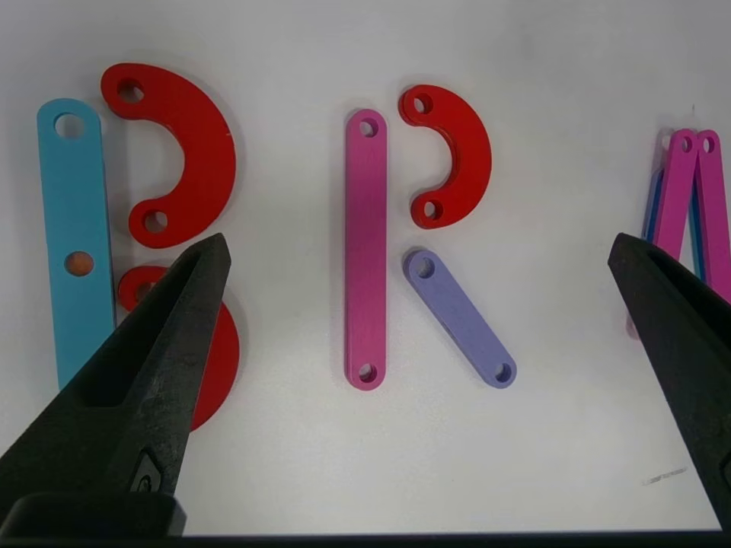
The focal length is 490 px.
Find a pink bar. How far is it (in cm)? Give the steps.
Location: (368, 124)
Edge pixels: (364, 390), (366, 109)
Size in the image = √((366 − 364)² + (390 − 109)²) = 281 px
True size ≈ 12.9 cm
Depth = focal length × true size / size in the image = 490 × 12.9 / 281 = 22.5 cm
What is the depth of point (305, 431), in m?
0.226
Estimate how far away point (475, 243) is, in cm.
25.5
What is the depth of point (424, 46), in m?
0.242
